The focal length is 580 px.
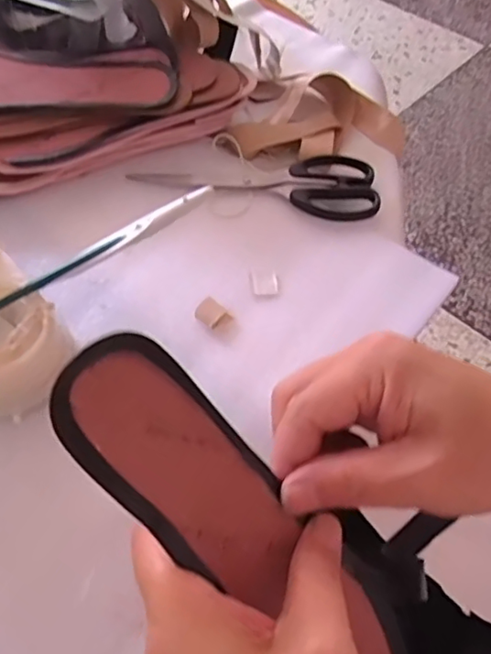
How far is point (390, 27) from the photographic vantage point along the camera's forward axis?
5.972 ft

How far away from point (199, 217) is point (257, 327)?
108 mm

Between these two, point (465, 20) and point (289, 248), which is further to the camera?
point (465, 20)

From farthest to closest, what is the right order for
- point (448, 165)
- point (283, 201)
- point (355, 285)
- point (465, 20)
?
point (465, 20)
point (448, 165)
point (283, 201)
point (355, 285)

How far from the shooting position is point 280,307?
0.41m

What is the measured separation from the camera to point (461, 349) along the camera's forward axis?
4.017 ft

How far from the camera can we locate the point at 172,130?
0.48 m

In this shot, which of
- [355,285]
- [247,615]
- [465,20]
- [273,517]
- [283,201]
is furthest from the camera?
[465,20]

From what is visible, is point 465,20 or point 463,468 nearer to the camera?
point 463,468

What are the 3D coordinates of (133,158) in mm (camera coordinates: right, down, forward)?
(-93, -139, 470)

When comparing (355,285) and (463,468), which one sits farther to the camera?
(355,285)

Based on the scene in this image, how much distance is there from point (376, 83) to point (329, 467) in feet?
1.54

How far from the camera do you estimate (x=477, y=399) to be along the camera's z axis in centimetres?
24.9

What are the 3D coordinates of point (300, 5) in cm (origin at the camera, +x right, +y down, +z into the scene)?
(18.2, -107.1, 188.9)

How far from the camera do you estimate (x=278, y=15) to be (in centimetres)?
64.1

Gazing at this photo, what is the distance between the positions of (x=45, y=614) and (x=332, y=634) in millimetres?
158

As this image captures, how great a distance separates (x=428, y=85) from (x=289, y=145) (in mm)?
1426

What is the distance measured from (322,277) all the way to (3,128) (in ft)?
0.89

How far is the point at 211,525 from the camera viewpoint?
0.24 metres

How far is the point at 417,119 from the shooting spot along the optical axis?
5.190ft

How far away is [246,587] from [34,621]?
12.7cm

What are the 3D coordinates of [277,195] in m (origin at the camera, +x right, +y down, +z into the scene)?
(0.025, -0.107, 0.469)

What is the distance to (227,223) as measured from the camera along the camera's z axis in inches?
17.57
